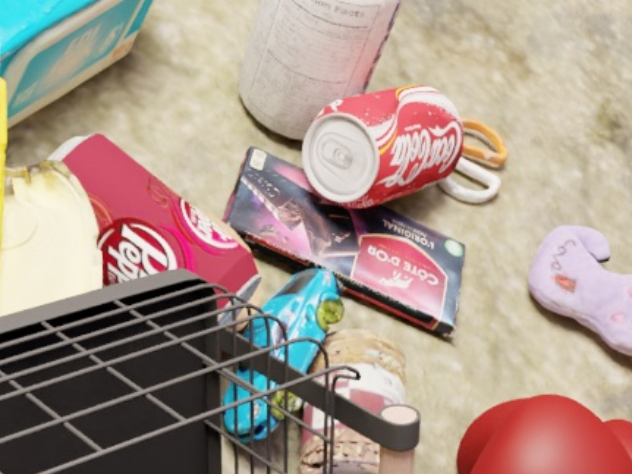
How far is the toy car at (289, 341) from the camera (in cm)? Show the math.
Edges: (318, 266), (235, 439)
True size: about 10.2 cm
Apparent size = sqrt((318 - 235)^2 + (439 - 266)^2) = 192 px
Focal length: about 1350 px
Distance from the camera = focal length * true size / apparent size = 1350 * 10.2 / 192 = 71.7 cm
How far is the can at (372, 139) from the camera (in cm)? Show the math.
Edges: (302, 145), (464, 145)
True size: about 9.7 cm
Apparent size = 464 - 302 = 162 px
Distance from the camera = focal length * true size / apparent size = 1350 * 9.7 / 162 = 80.8 cm
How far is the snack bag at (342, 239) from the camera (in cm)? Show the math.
Edges: (231, 191), (459, 296)
True size: about 15.1 cm
Apparent size = sqrt((459 - 231)^2 + (296 - 191)^2) = 251 px
Distance from the camera = focal length * true size / apparent size = 1350 * 15.1 / 251 = 81.2 cm
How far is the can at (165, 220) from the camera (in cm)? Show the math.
Edges: (49, 157), (247, 302)
True size: about 12.4 cm
Apparent size = sqrt((247 - 49)^2 + (302 - 157)^2) = 245 px
Distance from the camera = focal length * true size / apparent size = 1350 * 12.4 / 245 = 68.3 cm
